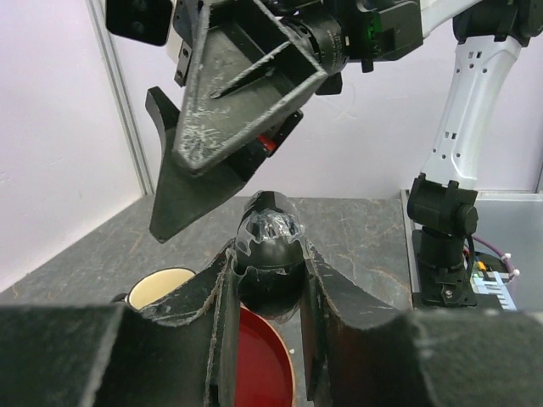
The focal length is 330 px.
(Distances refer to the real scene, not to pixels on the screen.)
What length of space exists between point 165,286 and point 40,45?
0.613 metres

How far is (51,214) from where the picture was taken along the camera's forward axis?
72.4 centimetres

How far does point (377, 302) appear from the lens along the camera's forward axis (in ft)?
0.272

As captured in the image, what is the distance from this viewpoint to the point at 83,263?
0.660m

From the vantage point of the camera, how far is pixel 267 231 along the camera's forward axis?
11.9 centimetres

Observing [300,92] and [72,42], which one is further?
[72,42]

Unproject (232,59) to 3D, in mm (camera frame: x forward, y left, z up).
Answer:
(159, 21, 70)

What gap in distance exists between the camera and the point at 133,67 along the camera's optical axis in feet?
2.817

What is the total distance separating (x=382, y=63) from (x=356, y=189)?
0.971ft

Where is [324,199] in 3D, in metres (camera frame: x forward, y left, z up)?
(0.817, -0.118, 0.013)

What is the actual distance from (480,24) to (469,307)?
36.3cm

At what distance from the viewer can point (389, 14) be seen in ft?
0.831

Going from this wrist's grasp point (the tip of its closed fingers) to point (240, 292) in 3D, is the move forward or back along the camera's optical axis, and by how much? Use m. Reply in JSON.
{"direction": "back", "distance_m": 0.033}

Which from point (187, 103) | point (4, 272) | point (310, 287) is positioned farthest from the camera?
point (4, 272)

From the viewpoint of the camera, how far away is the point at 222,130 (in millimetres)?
140

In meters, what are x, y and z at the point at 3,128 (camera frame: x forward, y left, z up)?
(0.628, 0.520, 0.146)

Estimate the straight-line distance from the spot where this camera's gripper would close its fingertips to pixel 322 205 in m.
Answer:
0.648

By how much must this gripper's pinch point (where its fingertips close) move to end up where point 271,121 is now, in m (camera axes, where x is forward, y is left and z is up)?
(0.002, 0.001, 0.056)

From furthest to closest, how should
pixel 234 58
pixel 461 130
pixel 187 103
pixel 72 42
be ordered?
pixel 72 42
pixel 461 130
pixel 234 58
pixel 187 103

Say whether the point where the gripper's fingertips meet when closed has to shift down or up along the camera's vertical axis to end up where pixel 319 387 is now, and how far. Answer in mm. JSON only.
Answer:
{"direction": "down", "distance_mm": 24}

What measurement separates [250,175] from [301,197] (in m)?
0.602

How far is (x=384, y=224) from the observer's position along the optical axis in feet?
2.226

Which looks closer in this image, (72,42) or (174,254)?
(174,254)

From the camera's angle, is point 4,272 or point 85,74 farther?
point 85,74

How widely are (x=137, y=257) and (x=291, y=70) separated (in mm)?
600

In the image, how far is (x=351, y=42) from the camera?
271 millimetres

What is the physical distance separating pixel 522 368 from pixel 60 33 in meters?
0.948
